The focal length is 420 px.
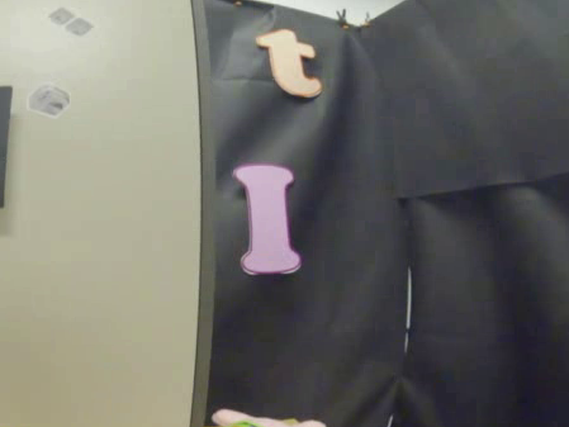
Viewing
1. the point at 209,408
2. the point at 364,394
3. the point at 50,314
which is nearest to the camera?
the point at 50,314

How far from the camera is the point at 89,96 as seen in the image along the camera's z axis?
1.231 ft

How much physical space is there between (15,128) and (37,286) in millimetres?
188

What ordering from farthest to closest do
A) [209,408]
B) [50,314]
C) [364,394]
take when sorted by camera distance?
[364,394] → [209,408] → [50,314]

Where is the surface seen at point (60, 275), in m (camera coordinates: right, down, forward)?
(-0.213, 0.065, 0.340)

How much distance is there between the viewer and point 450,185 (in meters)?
1.004

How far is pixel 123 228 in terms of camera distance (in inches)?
14.79

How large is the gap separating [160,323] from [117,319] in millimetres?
45

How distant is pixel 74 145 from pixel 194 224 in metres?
0.155

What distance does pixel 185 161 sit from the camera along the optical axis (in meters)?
0.416

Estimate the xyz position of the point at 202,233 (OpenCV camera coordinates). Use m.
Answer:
(-0.086, 0.024, 0.419)

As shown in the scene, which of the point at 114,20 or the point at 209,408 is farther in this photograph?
the point at 209,408

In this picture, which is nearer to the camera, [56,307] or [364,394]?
[56,307]

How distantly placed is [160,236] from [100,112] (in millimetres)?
161

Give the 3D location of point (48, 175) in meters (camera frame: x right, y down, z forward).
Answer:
(-0.223, -0.049, 0.346)

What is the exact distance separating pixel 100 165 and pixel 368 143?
0.900m

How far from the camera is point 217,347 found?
2.901 ft

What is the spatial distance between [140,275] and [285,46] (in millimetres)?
972

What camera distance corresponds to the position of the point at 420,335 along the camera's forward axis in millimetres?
1075

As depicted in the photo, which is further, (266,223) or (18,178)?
(266,223)

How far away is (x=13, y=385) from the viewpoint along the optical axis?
0.300 metres

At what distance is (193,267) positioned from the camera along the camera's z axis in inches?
16.02

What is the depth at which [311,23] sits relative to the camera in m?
1.185
